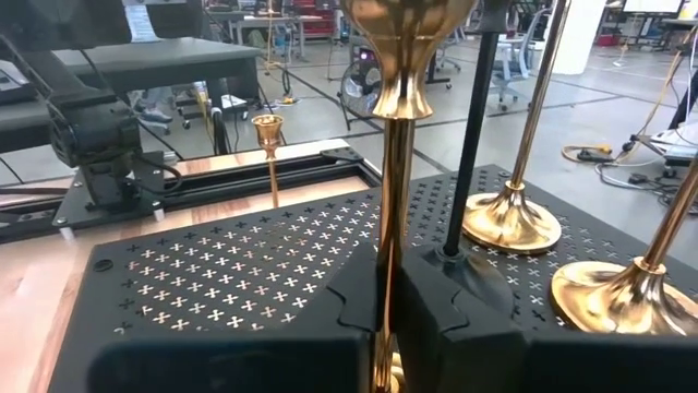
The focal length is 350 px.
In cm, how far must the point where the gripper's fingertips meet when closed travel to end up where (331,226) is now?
12.0

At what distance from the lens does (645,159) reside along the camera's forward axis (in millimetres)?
2668

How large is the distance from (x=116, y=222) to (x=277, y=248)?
0.361 metres

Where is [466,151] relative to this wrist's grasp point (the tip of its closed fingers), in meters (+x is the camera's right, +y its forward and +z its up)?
(0.035, 0.029, 0.036)

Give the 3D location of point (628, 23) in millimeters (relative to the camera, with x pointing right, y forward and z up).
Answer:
(3913, 4932, 2425)

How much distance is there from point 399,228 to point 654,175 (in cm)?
318.9

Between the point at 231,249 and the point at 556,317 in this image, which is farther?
the point at 231,249

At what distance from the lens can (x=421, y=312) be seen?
67mm

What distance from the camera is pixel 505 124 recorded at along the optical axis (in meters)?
3.342

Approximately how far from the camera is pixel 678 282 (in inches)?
7.14

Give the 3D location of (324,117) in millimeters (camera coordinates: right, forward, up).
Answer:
(-228, 3288, 736)

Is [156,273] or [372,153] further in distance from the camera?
[372,153]

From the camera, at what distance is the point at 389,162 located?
8.2 centimetres

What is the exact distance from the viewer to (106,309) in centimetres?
16.7

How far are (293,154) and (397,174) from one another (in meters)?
0.593

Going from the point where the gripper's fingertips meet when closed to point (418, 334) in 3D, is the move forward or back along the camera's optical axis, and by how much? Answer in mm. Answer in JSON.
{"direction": "back", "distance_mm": 40}

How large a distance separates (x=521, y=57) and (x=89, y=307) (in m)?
4.040

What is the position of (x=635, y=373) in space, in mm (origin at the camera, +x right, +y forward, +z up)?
(29, 36, -18)

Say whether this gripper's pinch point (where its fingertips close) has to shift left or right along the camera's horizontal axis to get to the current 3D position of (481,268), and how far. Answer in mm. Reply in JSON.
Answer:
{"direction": "right", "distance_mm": 52}

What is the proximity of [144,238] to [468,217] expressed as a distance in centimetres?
20.2

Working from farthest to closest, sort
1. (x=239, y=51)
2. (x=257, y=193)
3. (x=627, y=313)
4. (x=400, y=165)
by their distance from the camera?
(x=239, y=51) → (x=257, y=193) → (x=627, y=313) → (x=400, y=165)

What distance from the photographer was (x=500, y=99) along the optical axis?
3716 mm

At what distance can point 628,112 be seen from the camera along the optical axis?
3648mm

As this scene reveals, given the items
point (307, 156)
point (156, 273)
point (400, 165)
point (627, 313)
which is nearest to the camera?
point (400, 165)

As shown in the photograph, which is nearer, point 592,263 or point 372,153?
point 592,263

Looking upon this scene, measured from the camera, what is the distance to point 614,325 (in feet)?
0.488

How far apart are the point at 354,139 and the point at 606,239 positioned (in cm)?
274.1
